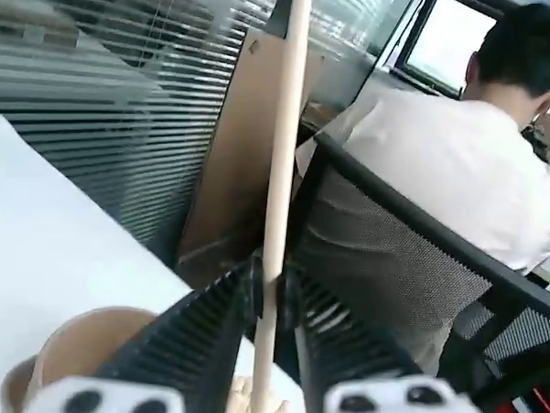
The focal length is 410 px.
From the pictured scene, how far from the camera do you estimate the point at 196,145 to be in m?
1.15

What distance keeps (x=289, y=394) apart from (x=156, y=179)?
31.12 inches

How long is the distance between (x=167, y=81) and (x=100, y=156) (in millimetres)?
230

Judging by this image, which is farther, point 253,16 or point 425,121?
point 253,16

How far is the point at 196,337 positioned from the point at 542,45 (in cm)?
79.7

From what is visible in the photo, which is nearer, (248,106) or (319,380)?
(319,380)

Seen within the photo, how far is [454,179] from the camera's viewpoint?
2.332 ft

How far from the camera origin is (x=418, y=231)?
0.65m

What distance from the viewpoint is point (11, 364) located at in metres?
0.35

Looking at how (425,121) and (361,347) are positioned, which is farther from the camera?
(425,121)

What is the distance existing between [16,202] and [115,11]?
46.9cm

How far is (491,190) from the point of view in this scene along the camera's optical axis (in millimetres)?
704

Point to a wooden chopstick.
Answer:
(282, 165)

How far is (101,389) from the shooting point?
7.7 centimetres

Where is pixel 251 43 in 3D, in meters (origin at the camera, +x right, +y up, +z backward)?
(-0.057, 0.394, -0.997)

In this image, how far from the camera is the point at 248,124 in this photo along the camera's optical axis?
1.17 m

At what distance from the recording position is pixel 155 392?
7.8 cm

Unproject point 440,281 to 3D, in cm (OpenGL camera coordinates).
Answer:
(27.0, -12.2, -66.6)
